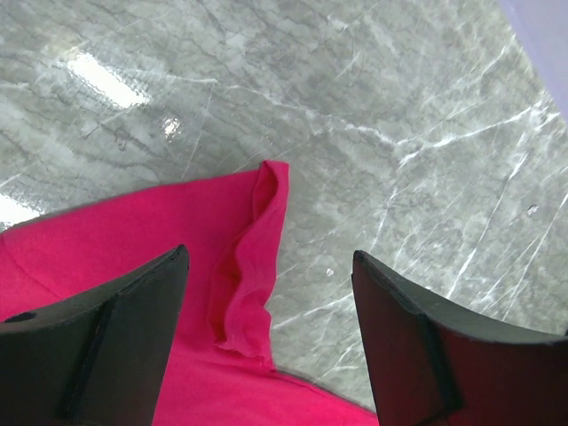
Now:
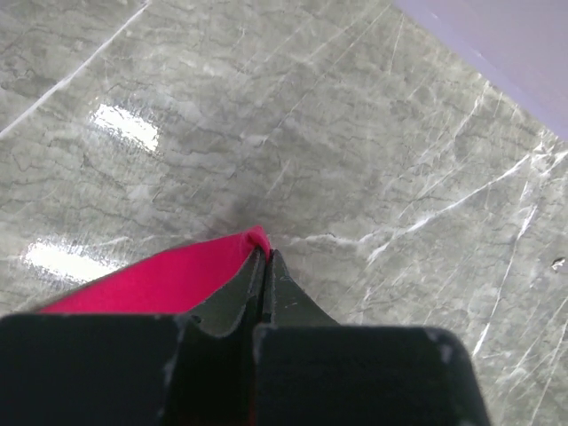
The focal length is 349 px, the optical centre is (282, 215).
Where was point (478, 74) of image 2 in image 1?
[509, 27]
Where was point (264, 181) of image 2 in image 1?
[337, 65]
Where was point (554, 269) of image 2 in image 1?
[528, 213]
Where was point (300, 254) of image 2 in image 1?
[350, 140]
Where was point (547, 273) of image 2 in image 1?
[523, 216]
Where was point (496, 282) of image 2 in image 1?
[487, 213]
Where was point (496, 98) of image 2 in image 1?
[517, 51]
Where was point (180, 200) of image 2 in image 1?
[268, 59]
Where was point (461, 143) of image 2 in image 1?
[486, 81]
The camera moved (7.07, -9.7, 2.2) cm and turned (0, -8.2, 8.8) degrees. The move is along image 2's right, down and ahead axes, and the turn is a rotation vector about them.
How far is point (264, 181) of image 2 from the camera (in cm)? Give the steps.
Same point in image 1: (337, 65)
Lens distortion: small
Without the rotation = (337, 65) rotated by (0, 8.2, -8.8) degrees = (365, 50)
Disparity in y = 50 − 181 = -131 px
Pixels from centre = 50 − 215 = -165 px
Depth = (focal length × move down − pixels from centre × move ahead) ÷ disparity = (349 × (-9.7) − (-165) × 2.2) ÷ (-131) = (-3385.3 − (-363)) ÷ (-131) = -3022.3 ÷ (-131) = 23.1 cm
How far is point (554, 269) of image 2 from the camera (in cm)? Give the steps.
Same point in image 1: (528, 213)
Lens distortion: small
Without the rotation = (528, 213) rotated by (0, 8.2, -8.8) degrees = (608, 166)
Disparity in y = 166 − 269 = -103 px
Pixels from centre = 166 − 215 = -49 px
Depth = (focal length × move down − pixels from centre × move ahead) ÷ disparity = (349 × (-9.7) − (-49) × 2.2) ÷ (-103) = (-3385.3 − (-107.8)) ÷ (-103) = -3277.5 ÷ (-103) = 31.8 cm
